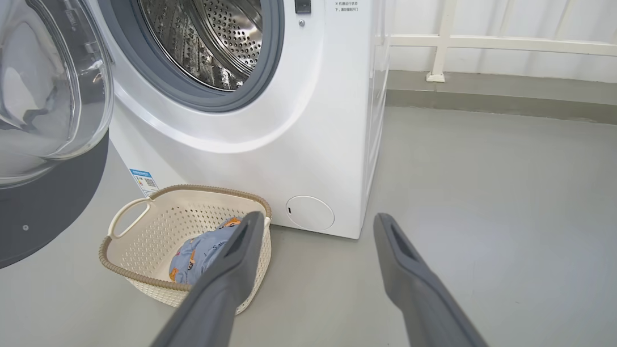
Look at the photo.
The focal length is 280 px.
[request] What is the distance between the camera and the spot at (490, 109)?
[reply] 40.6 inches
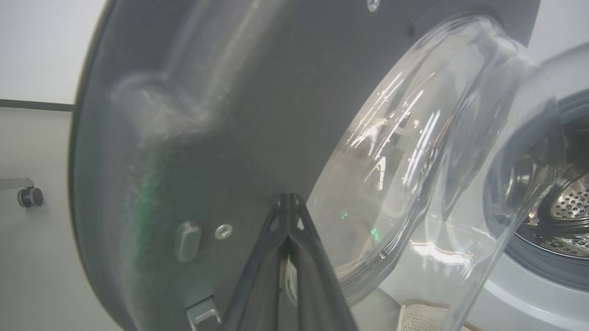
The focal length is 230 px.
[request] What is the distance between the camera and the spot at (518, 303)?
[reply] 15.8 inches
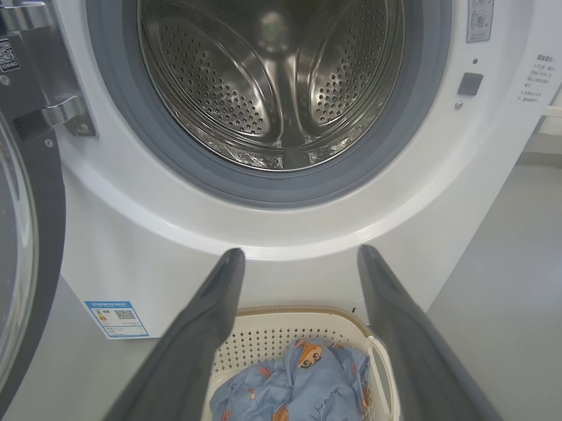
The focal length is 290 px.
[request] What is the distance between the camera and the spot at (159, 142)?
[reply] 12.0 inches
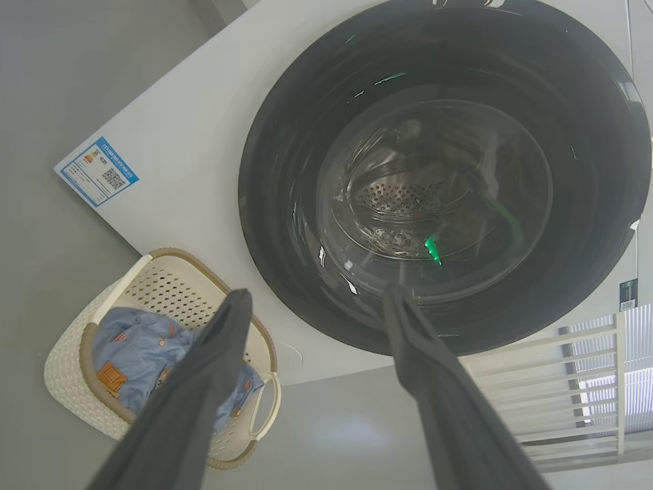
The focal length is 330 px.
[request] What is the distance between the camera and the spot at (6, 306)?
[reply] 14.7 inches
